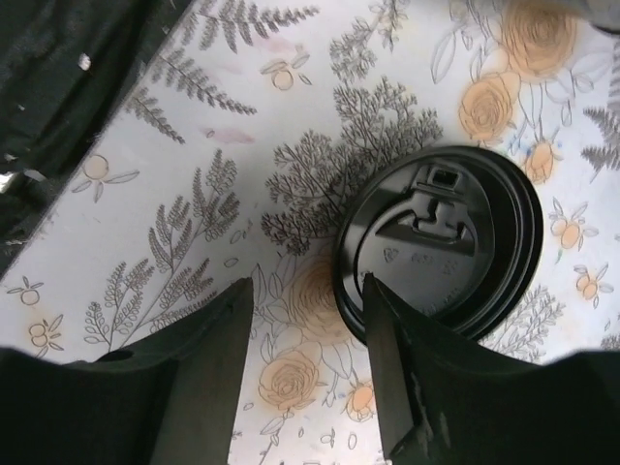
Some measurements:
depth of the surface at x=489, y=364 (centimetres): 6.6
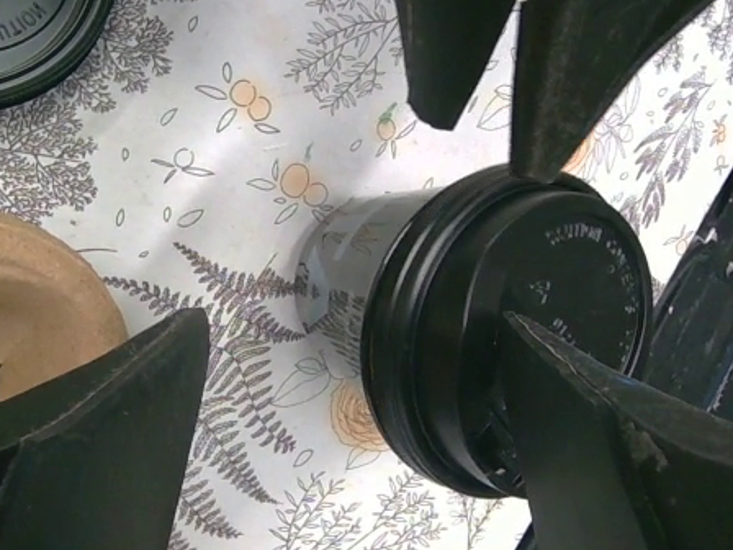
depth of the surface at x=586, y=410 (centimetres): 9.5
